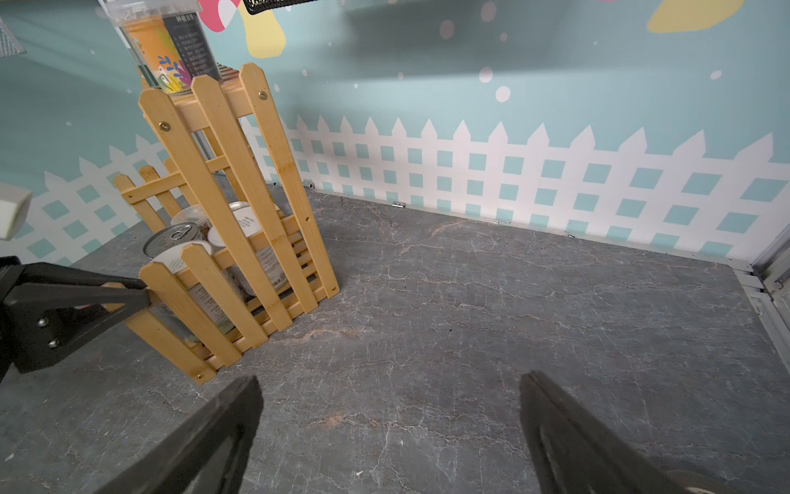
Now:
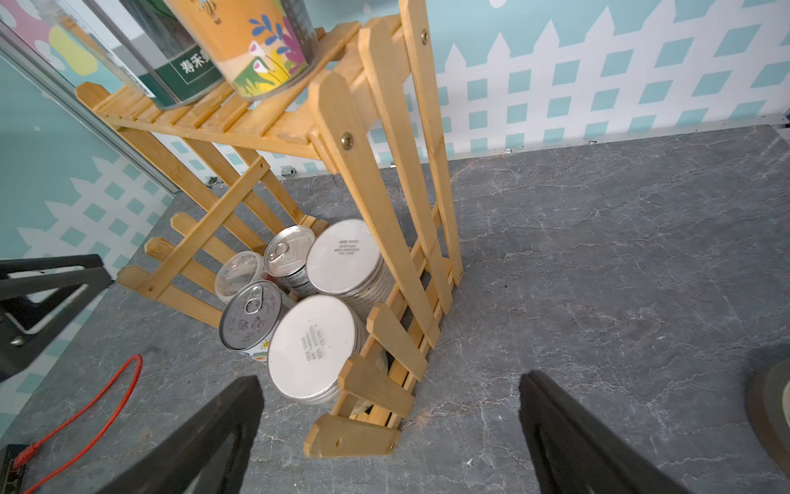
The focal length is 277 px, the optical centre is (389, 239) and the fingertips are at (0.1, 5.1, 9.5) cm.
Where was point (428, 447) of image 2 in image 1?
[327, 447]
